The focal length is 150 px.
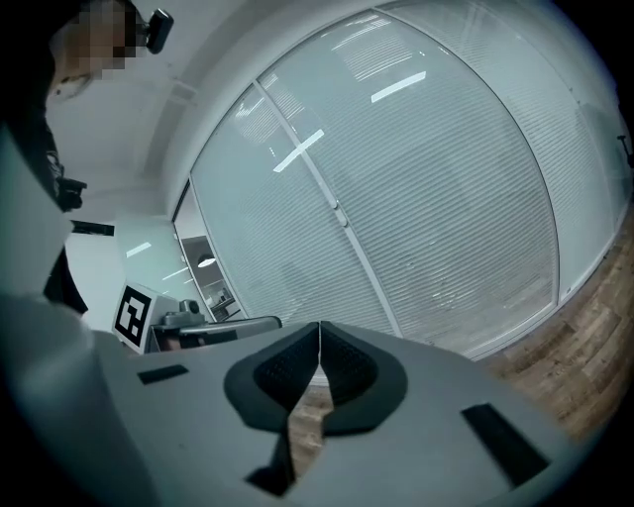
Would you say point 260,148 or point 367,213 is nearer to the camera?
point 367,213

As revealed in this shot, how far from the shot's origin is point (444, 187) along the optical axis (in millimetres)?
529

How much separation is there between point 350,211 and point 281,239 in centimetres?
45.8

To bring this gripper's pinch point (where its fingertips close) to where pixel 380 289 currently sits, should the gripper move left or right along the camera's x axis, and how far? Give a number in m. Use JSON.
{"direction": "right", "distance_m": 0.330}

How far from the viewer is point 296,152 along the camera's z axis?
2.549ft

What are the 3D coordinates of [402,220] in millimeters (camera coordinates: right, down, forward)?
(395, -145, 635)

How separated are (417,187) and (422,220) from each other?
0.152 m

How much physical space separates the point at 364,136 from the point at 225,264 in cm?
142.9

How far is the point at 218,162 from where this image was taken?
3.485ft

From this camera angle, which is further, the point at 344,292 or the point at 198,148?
the point at 198,148

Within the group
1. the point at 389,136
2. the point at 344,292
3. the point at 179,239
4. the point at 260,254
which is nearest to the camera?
the point at 389,136

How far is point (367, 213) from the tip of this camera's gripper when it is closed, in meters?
0.682

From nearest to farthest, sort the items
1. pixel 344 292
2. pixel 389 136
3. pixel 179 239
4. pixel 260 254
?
1. pixel 389 136
2. pixel 344 292
3. pixel 260 254
4. pixel 179 239

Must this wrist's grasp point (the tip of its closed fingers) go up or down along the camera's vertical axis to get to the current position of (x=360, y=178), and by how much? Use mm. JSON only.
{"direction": "up", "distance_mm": 409}

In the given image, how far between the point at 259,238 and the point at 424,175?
3.407ft

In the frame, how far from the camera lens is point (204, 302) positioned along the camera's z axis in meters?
1.778

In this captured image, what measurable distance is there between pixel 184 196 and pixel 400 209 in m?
2.275

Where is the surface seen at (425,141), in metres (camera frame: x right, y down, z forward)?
(0.502, -0.516, 0.513)

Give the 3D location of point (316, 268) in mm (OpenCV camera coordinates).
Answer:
(-7, 103, 873)

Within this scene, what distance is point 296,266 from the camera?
92.8 centimetres

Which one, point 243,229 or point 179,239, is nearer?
point 243,229

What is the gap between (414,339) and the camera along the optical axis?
700mm

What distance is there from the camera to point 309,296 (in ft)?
3.063

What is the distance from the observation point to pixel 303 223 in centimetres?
85.0

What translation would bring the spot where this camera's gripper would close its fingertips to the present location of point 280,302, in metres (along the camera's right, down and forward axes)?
(-0.263, 0.322, 0.940)

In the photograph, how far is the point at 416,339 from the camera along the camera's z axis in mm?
695

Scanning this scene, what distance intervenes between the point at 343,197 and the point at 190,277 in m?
2.318
